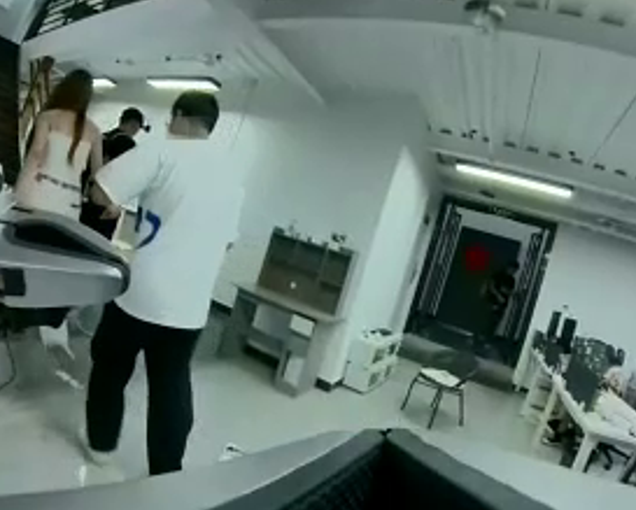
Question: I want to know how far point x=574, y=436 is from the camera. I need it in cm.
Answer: 272.0 cm.

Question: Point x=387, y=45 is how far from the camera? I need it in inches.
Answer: 100.1 in.

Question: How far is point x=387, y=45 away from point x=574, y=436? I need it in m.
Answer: 4.095 m.

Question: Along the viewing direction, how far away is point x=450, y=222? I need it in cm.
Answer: 489.7 cm.

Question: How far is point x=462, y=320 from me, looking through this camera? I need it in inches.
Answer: 186.1 in.

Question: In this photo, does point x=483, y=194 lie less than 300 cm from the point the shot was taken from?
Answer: No.

